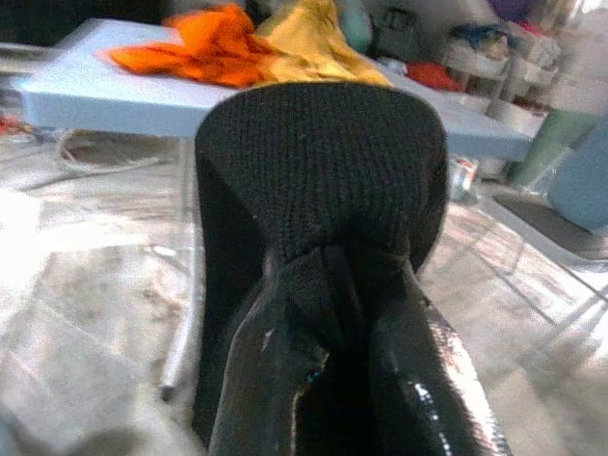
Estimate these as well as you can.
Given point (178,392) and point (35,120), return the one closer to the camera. point (35,120)
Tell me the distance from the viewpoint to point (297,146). 8.0 cm
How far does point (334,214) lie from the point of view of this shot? 7.3 cm
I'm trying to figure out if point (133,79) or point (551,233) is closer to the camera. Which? point (133,79)
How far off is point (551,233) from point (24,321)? 139.3 cm
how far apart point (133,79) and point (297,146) 50.0 cm
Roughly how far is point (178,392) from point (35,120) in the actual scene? 65.0 cm
